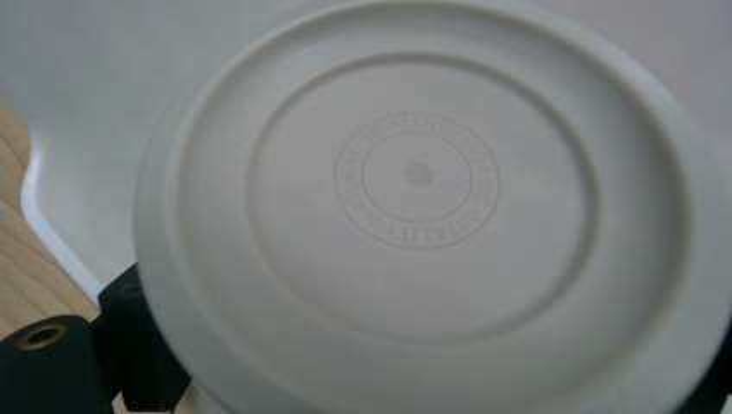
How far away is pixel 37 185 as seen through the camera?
100 millimetres

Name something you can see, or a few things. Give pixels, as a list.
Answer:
- round white dish [423, 181]

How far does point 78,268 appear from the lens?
0.087 meters

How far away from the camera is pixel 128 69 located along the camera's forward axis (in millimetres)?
115

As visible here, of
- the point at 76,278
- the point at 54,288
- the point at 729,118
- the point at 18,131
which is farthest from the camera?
the point at 18,131

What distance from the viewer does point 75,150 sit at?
0.111 metres

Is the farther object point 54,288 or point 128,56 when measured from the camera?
point 54,288

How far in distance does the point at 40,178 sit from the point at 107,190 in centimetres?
2.3

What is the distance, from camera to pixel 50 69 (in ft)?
0.323

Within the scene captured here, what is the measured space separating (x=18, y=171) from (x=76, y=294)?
2.95 inches

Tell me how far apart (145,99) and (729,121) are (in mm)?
177

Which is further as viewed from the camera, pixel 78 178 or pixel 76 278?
pixel 78 178

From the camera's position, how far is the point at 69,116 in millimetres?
107

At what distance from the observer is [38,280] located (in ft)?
0.464

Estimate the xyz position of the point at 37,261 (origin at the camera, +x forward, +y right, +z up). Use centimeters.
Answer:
(14.5, -12.8, -2.1)

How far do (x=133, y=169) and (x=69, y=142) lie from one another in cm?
2.1

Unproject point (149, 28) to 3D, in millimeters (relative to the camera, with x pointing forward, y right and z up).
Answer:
(116, -67, 56)

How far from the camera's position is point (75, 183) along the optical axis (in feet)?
0.366
